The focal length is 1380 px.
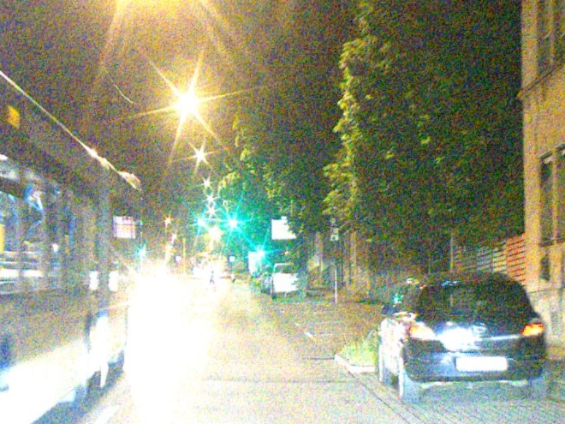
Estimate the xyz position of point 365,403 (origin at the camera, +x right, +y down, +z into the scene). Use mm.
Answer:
(975, 2157, 16300)

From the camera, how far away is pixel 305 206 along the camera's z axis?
53.7 metres

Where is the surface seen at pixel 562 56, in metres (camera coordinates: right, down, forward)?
(5.16, -2.74, 25.69)

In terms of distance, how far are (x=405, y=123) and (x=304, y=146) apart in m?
31.8

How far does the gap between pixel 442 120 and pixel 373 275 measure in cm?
3653

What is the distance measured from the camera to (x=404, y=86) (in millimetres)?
21829

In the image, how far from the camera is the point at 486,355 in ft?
51.3

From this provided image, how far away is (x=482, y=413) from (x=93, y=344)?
4.60 m

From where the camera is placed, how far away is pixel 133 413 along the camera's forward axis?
15.0 metres

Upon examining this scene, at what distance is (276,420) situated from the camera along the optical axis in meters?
14.6

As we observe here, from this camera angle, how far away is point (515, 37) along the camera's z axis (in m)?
31.5

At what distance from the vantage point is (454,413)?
1510 centimetres

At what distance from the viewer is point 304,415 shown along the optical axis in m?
15.0

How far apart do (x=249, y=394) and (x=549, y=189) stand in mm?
11238

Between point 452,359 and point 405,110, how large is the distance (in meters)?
7.11

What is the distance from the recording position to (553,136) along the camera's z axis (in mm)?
25965

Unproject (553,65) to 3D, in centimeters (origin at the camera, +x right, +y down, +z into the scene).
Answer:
(505, -259, 2591)
